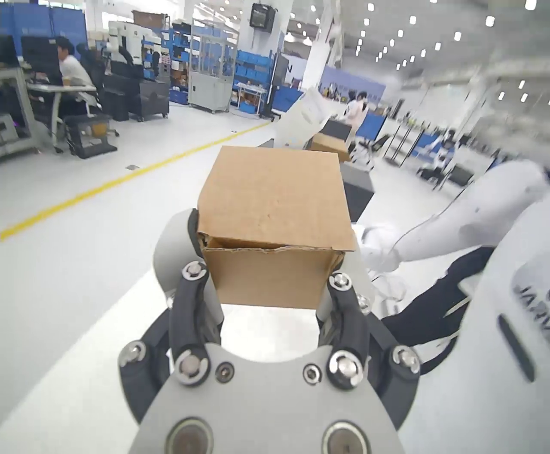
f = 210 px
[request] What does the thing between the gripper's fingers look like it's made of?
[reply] Brown cardboard
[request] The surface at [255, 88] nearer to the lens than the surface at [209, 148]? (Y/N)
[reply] N
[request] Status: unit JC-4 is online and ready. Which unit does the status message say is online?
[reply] The status message says unit JC-4 is online.
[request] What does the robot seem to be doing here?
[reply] It seems to be gripping or handling a box.
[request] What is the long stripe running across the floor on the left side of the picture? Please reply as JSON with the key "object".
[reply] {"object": "yellow floor line"}
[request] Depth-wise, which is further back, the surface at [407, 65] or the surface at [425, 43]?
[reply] surface at [407, 65]
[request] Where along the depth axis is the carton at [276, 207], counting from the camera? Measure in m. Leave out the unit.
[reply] 0.10
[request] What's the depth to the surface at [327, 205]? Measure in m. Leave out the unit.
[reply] 0.11
